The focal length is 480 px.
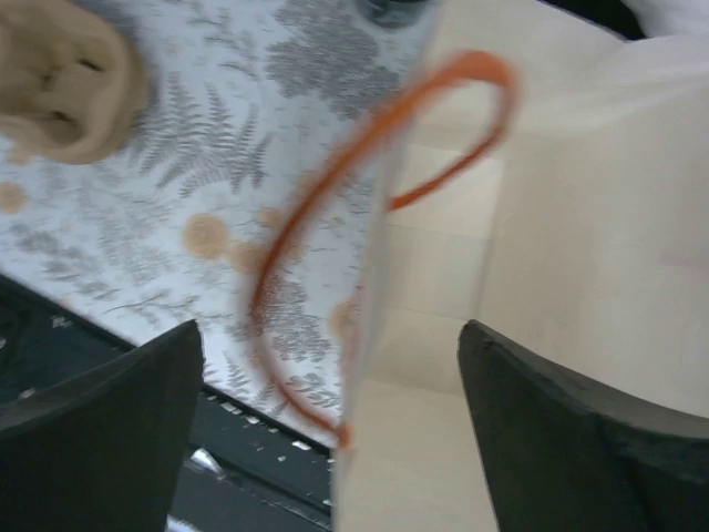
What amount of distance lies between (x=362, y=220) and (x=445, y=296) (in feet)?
0.320

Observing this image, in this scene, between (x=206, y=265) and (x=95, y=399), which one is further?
(x=206, y=265)

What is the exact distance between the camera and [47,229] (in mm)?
404

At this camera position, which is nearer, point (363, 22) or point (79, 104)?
point (79, 104)

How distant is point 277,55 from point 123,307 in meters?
0.254

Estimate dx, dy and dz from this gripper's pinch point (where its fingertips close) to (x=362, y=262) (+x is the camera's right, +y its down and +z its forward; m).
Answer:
(0.014, -0.023, 0.266)

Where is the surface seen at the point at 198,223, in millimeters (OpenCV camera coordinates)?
(-135, -37, 408)

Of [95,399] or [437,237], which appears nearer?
[95,399]

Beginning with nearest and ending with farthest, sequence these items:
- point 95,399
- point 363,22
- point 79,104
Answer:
1. point 95,399
2. point 79,104
3. point 363,22

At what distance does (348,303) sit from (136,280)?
0.186m

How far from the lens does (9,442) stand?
0.059 meters

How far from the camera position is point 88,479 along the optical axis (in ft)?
0.256

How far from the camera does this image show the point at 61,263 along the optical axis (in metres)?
0.407

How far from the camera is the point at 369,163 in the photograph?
408 mm

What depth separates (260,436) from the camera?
0.424 meters

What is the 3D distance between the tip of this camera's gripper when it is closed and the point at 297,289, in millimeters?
269

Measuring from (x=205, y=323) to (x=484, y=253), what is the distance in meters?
0.250

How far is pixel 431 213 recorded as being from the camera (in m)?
0.413

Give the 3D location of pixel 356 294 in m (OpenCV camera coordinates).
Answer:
(0.001, 0.025, 0.417)

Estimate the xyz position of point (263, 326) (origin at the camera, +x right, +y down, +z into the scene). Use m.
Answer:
(-0.080, 0.053, 0.416)

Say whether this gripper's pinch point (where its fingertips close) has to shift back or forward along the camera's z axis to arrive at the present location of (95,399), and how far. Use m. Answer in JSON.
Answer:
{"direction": "back", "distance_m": 0.066}

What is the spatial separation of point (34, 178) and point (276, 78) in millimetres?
227

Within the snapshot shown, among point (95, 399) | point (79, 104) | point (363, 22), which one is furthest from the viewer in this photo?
point (363, 22)

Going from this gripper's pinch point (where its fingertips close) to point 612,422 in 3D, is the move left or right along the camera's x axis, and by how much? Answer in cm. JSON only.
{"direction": "right", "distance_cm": 4.6}

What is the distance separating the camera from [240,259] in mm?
411

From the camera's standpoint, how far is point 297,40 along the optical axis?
398 mm

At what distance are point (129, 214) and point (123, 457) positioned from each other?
0.358m
